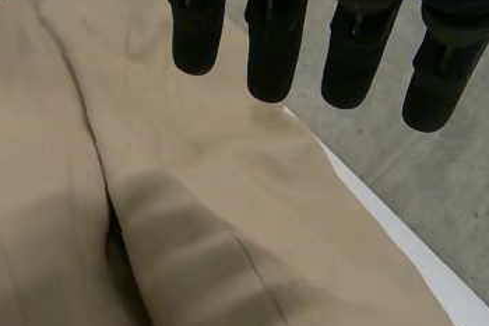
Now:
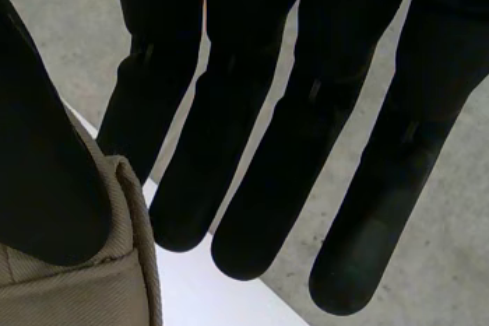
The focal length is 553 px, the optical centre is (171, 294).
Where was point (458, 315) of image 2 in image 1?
out of view
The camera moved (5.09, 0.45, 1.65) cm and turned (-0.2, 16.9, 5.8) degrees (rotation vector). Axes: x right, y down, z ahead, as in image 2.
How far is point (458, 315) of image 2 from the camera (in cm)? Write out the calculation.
Match in image 1: out of view, so can't triangulate
Depth ≈ 55.7 cm
